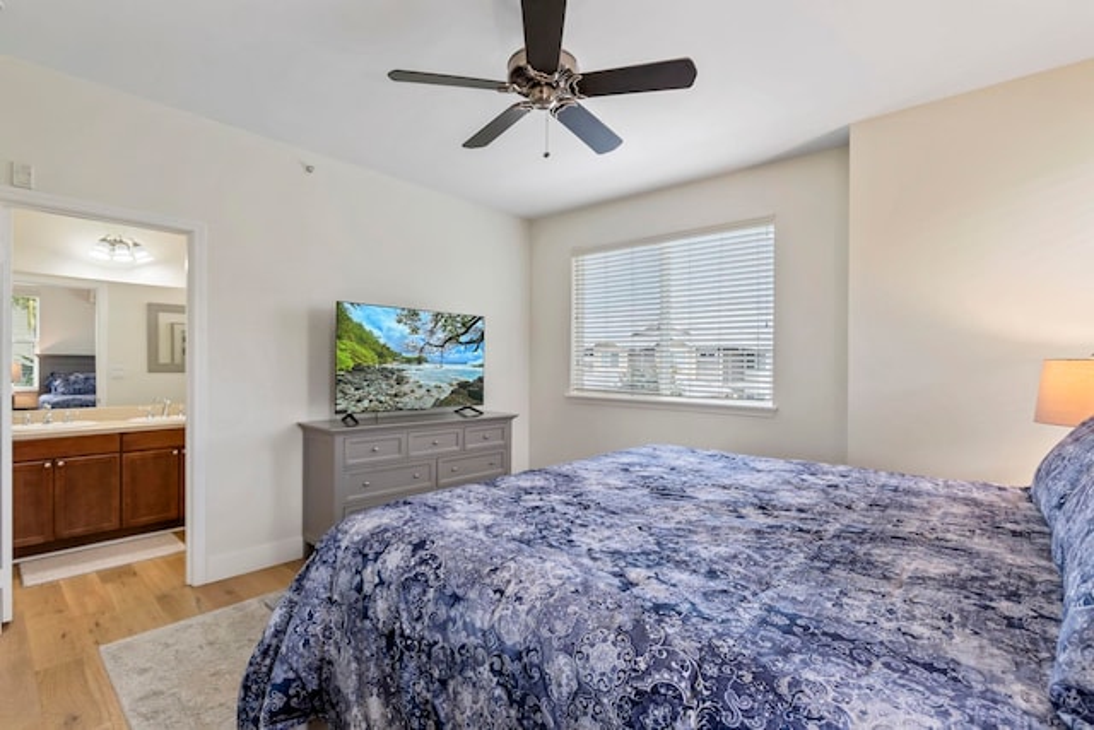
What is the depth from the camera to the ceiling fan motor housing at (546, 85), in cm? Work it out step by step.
Edge pixels: (507, 78), (579, 78)
Actual size parallel to the image plane ≈ 28.6 cm
Size in pixels = 579 − 507 = 72 px
Focal length ≈ 530 px
Distance from the camera = focal length × actual size / size in pixels = 530 × 28.6 / 72 = 210.5 cm
